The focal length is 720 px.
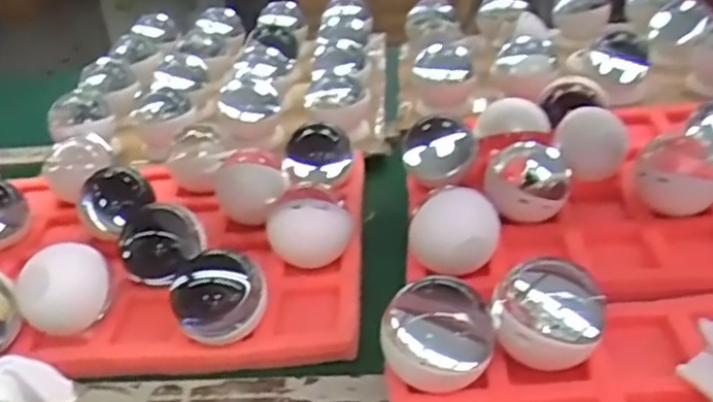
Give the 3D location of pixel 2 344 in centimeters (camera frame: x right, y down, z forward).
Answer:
(-29.3, 11.9, 59.2)

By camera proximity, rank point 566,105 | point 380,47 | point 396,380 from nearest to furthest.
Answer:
point 396,380
point 566,105
point 380,47

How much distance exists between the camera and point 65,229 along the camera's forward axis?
779 millimetres

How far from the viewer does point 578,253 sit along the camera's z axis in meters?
0.641

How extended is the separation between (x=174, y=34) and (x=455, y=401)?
897 millimetres

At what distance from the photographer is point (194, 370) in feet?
1.903

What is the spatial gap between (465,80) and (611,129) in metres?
0.215

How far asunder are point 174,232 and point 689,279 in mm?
437

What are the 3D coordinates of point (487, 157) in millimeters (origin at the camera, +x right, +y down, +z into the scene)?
(139, -46, 759)

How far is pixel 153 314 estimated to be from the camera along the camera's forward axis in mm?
614

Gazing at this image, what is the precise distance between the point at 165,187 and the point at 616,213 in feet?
1.579

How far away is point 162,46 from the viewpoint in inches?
42.35

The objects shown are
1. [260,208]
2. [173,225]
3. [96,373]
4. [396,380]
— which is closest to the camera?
[396,380]

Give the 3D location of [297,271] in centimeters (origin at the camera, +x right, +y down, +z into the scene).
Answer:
(-5.5, 6.5, 66.1)

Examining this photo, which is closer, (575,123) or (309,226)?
(309,226)

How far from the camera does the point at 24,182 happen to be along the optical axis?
32.76 inches

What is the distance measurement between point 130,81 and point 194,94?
0.097m

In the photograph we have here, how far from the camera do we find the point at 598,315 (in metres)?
0.488

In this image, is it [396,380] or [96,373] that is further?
[96,373]

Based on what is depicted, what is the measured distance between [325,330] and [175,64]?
53.0cm

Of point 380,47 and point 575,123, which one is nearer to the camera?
point 575,123

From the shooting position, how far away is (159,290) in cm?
63.7

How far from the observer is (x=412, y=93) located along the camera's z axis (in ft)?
3.011
